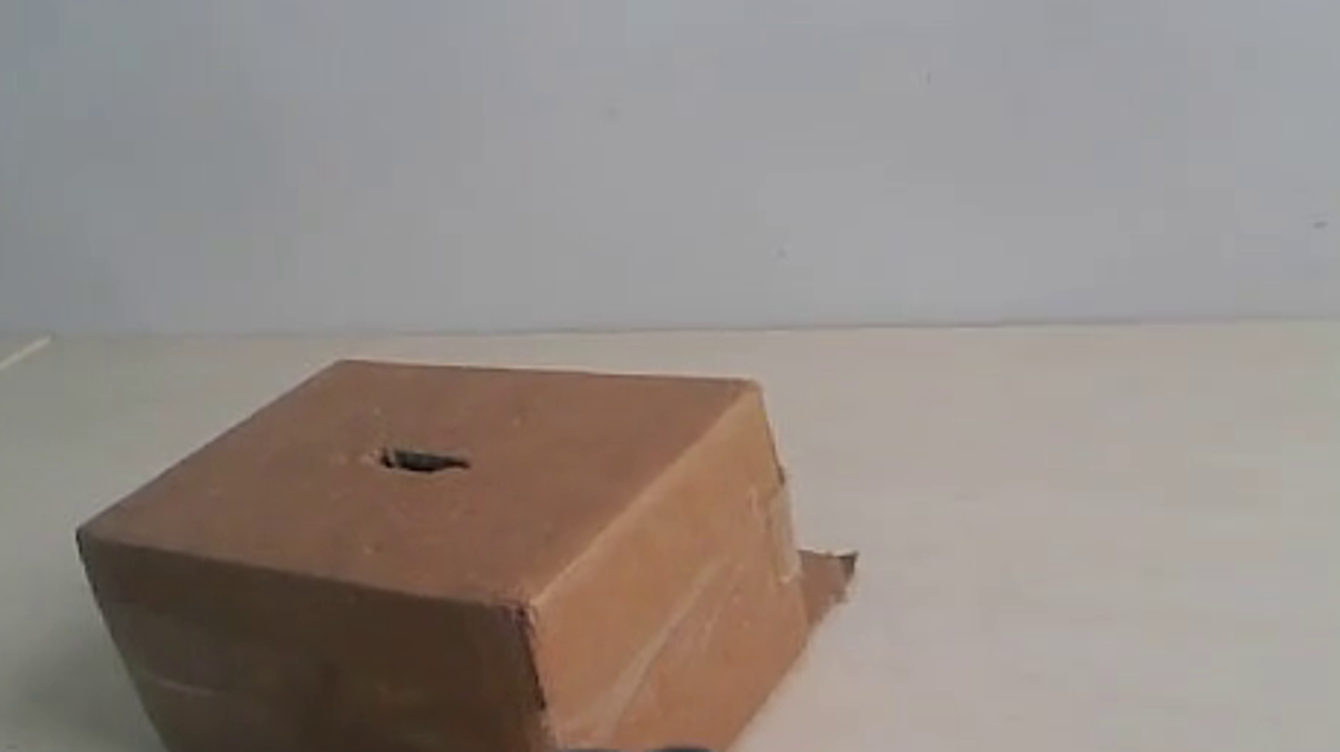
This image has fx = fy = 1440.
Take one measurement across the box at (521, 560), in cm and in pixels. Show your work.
Real size ≈ 24.5 cm
Opposite edges: (166, 742), (770, 433)
Apparent size = √((770 - 166)² + (742 - 433)²) = 678 px
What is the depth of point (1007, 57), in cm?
66.2
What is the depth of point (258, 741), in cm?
48.6
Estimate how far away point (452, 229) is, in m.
0.868
